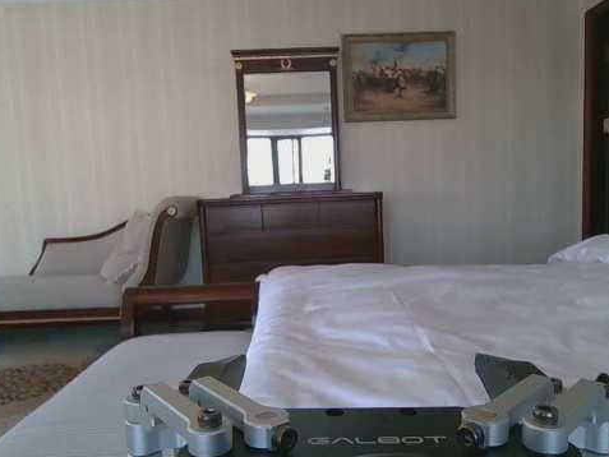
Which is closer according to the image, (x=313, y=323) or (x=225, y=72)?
(x=313, y=323)

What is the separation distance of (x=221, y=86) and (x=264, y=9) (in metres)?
0.612

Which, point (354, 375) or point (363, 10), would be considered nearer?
point (354, 375)

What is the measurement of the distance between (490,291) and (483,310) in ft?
0.493

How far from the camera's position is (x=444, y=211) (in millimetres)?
3673

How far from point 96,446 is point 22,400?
1737mm

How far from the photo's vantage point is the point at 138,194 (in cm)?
367.0

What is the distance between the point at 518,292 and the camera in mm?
1146

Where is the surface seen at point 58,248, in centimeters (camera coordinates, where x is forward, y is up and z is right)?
(356.6, -14.0, -169.8)

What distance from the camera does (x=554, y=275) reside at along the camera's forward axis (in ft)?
4.596

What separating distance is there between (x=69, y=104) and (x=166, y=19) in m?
0.895

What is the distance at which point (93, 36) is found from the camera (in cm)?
360.3

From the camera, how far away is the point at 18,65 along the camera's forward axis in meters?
3.616

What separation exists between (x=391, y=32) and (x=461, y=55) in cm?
53.3

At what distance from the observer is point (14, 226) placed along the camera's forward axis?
368.8 cm

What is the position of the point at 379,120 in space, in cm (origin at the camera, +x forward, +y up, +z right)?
(363.0, 77.4, 54.6)

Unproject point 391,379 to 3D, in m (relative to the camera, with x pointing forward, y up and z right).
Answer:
(0.669, -0.205, 0.118)

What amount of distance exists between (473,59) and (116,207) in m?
2.767

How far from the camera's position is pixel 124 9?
359.2cm

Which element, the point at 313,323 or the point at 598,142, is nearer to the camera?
the point at 313,323

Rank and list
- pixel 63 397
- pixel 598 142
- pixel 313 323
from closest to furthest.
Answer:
pixel 313 323, pixel 63 397, pixel 598 142

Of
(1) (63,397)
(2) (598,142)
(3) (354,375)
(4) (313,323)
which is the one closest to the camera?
(3) (354,375)

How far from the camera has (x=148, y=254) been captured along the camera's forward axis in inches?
115.81
